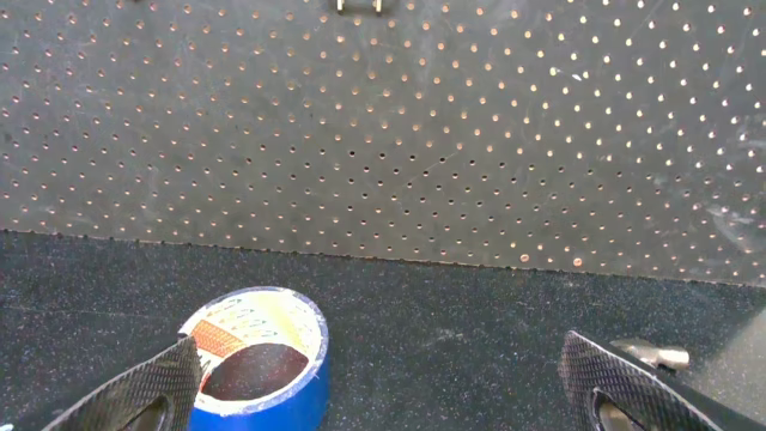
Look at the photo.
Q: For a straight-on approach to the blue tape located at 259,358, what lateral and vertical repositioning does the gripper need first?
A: 8.8 cm to the left, 14.2 cm down.
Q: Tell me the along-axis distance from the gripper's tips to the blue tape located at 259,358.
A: About 12.0 cm.
